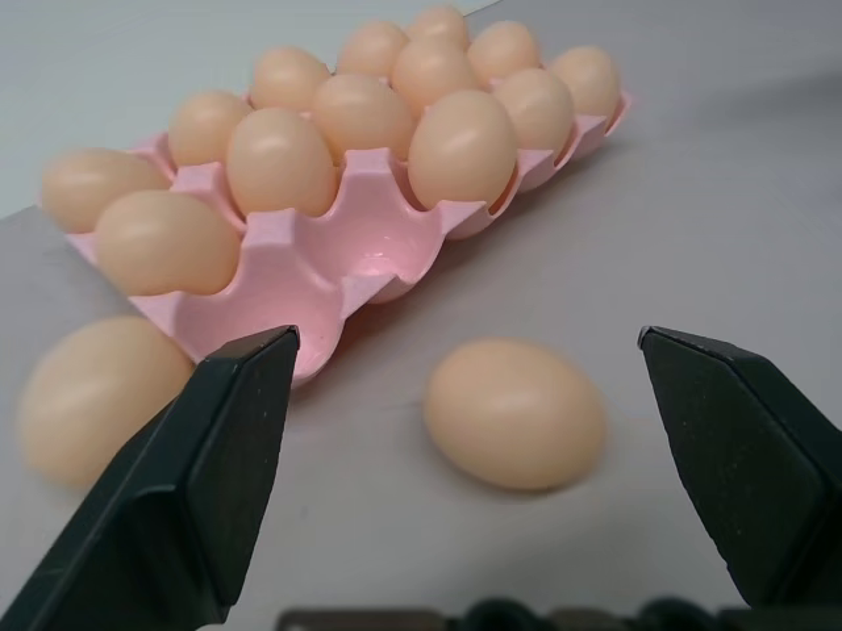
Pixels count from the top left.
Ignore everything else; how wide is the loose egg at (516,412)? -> 0.048 m
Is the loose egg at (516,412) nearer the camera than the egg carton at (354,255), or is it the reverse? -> the loose egg
